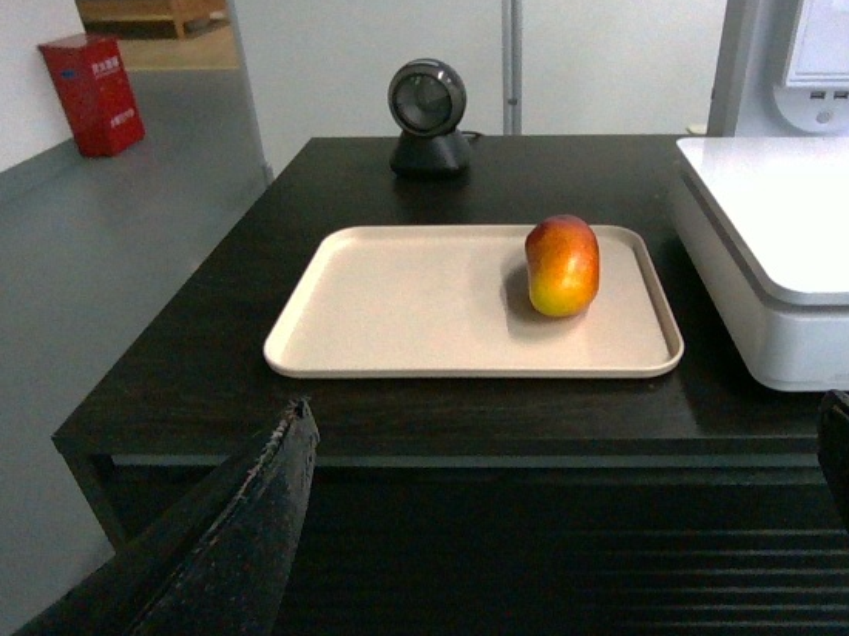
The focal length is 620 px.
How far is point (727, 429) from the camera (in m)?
0.39
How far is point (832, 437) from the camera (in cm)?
9.6
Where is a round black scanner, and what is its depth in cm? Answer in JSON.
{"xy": [428, 111], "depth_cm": 73.2}
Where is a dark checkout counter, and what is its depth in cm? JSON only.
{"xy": [218, 360], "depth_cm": 45.4}
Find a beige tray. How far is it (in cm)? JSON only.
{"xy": [419, 314], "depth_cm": 50.2}
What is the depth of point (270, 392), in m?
0.42
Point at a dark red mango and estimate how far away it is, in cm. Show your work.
Pixel: (564, 267)
Opposite edges: (527, 267), (599, 267)
Size in pixels = 599 - 527 = 72 px
Real size ~ 5.6 cm
Depth = focal length * real size / size in pixels = 620 * 5.6 / 72 = 48.2 cm
